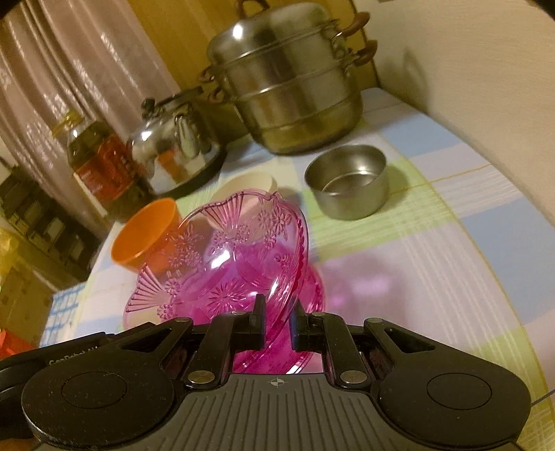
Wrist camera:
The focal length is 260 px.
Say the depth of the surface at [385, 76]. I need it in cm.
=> 52.8 centimeters
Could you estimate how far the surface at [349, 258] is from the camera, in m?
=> 0.287 meters
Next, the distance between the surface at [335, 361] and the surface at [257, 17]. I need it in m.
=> 0.474 meters
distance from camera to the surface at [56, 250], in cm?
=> 160.5 centimeters
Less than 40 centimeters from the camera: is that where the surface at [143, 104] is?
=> no
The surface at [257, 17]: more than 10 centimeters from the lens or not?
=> yes
